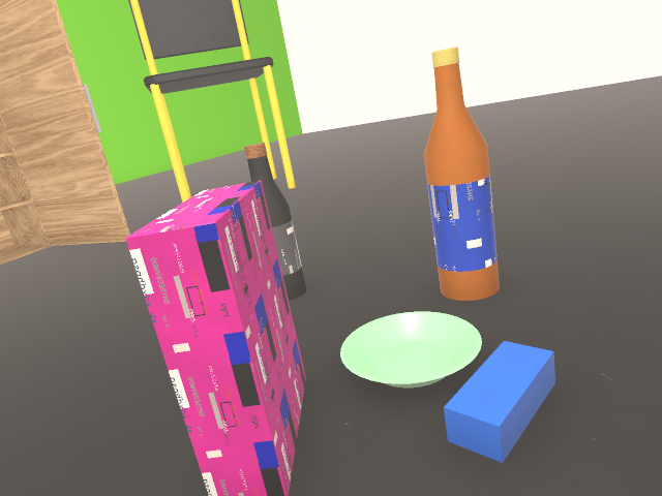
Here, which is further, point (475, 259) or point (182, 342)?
point (475, 259)

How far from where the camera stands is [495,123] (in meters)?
2.644

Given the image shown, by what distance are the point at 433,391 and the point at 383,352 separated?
3.31 inches

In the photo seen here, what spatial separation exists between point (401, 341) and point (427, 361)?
0.166 ft

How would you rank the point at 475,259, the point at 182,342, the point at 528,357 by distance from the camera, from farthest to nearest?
the point at 475,259 → the point at 528,357 → the point at 182,342

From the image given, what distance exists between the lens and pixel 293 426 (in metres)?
0.396

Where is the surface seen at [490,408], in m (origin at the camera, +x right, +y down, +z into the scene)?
(0.118, 0.119, 0.348)

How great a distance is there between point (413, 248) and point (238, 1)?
1547 millimetres

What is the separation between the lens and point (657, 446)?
32.6 cm

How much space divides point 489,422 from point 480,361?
134 millimetres

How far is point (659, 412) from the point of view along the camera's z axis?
0.356m

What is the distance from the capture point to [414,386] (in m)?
0.438

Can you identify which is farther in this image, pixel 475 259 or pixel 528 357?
pixel 475 259

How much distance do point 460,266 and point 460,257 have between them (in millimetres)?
11

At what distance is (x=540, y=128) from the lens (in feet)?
6.812

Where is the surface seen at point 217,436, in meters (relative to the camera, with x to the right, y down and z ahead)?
(-0.079, 0.131, 0.326)

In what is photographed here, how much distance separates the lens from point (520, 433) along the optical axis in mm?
359

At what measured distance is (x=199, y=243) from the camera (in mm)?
285

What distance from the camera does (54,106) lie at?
1276 millimetres

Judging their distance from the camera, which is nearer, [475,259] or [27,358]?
[475,259]

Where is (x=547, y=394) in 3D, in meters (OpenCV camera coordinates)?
(0.184, 0.124, 0.398)

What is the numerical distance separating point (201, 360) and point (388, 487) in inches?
6.37

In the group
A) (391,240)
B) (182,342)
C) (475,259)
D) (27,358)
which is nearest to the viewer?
(182,342)
